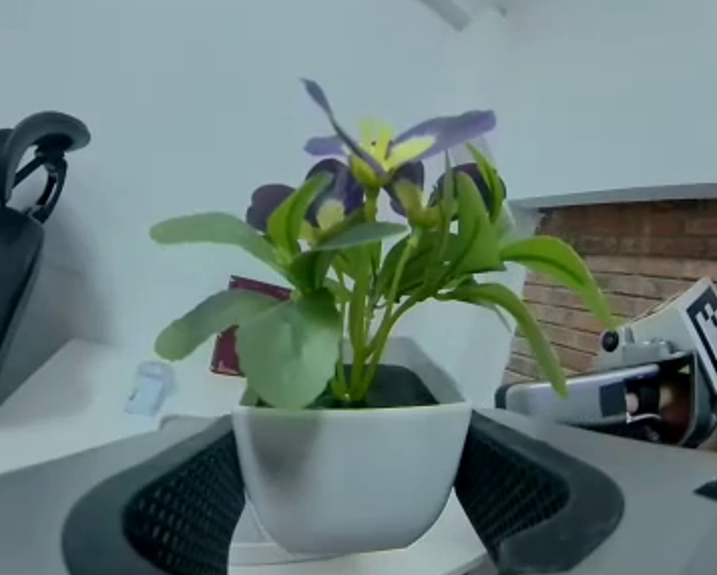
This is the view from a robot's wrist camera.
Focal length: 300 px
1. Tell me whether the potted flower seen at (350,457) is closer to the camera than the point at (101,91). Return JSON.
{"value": true}
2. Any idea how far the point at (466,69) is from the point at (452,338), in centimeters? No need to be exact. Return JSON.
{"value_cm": 91}
